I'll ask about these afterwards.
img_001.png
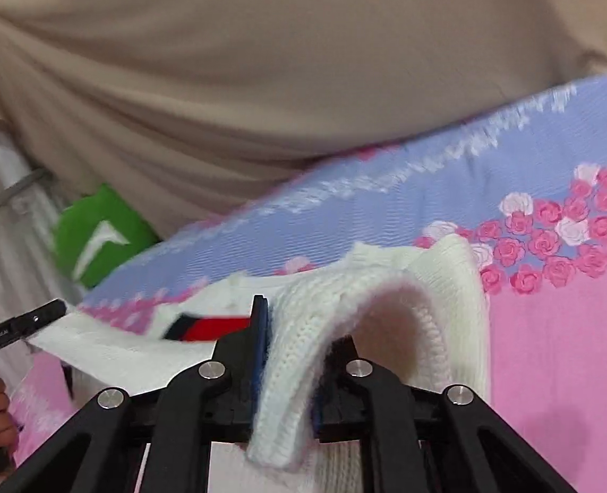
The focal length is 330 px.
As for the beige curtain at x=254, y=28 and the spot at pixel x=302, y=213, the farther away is the spot at pixel x=302, y=213.
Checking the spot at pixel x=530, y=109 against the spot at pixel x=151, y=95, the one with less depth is the spot at pixel x=530, y=109.
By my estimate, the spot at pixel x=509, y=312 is 235 mm from the camera.
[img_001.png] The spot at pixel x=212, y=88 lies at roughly 479 mm from the camera.
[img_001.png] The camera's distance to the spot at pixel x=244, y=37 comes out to 404 mm.
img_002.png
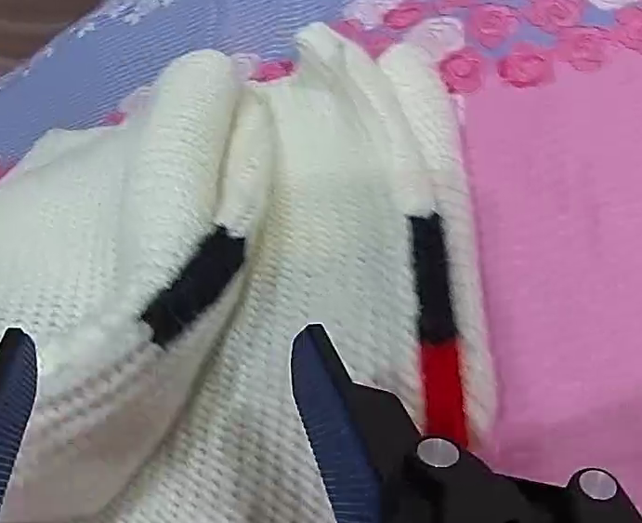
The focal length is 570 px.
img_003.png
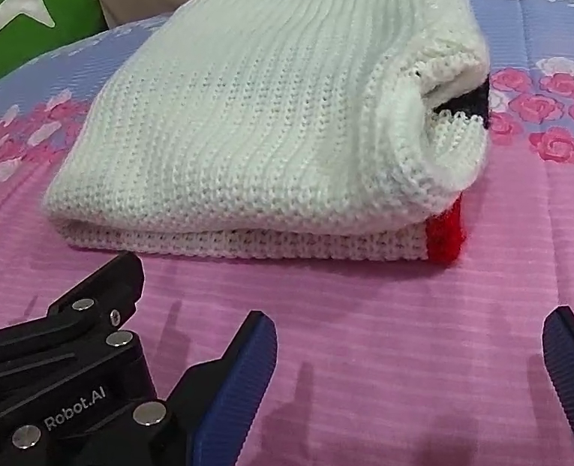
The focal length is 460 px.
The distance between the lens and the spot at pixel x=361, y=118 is 153 mm.
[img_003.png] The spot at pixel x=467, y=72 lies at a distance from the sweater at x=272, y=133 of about 82 mm.
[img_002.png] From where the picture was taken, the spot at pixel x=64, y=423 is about 149 mm away.
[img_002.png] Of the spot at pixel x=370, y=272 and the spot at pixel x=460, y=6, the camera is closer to the spot at pixel x=370, y=272.
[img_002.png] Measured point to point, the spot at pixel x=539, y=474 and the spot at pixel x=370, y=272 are 90 mm apart.
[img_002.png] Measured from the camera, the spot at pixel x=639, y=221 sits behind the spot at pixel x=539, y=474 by 27 mm.
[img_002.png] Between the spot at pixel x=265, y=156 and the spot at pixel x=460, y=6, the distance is 149 mm.
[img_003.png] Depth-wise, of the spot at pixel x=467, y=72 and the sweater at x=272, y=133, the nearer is the spot at pixel x=467, y=72.
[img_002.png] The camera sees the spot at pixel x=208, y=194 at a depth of 223 mm.
